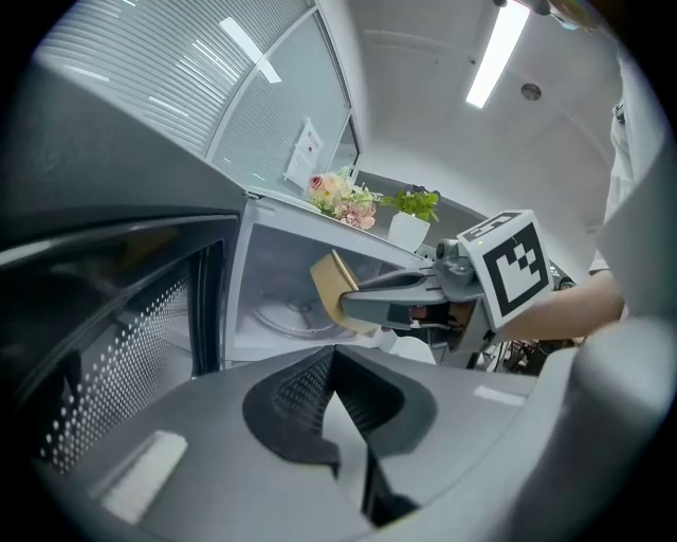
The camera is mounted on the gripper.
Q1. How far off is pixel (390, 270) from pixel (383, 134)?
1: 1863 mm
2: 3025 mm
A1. 2

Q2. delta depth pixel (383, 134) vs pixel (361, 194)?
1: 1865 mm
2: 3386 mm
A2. 1

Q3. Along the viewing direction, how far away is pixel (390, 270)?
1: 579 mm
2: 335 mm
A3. 2

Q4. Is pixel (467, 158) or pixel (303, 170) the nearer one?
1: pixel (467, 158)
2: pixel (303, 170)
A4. 2

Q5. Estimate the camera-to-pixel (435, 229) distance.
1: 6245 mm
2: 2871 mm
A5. 2

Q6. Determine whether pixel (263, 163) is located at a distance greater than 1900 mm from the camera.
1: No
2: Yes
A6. 1

